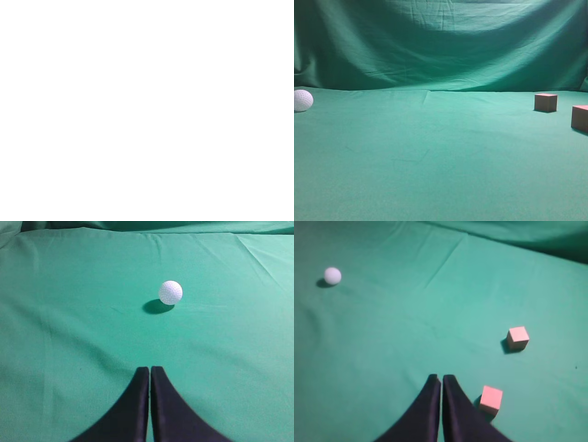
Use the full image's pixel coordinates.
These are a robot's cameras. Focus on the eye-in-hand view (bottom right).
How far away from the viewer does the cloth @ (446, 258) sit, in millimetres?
I'd say 655 millimetres.
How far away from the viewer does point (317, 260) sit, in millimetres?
I'd say 671 millimetres.
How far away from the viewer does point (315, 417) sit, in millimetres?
I'd say 380 millimetres.
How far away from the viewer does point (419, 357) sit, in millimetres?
I'd say 447 millimetres.
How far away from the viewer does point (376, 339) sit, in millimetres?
I'd say 480 millimetres.
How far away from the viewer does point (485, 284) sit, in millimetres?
I'd say 576 millimetres.
